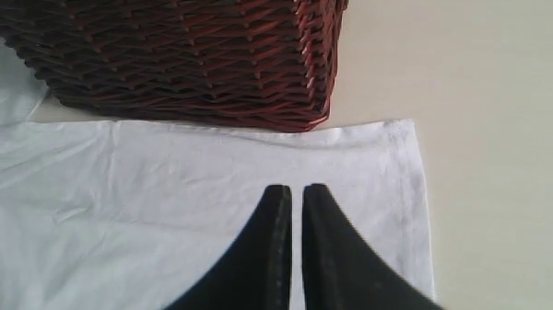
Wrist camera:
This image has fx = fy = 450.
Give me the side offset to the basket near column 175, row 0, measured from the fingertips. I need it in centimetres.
7.8 centimetres left.
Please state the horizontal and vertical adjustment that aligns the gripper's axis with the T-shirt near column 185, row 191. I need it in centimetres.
9.3 centimetres left, then 14.8 centimetres down.
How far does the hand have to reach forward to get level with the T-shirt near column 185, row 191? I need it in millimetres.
243 millimetres.
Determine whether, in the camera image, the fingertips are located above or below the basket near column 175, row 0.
Below.
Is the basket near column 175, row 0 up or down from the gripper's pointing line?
Up.
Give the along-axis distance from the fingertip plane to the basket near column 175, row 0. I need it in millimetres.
206 millimetres.
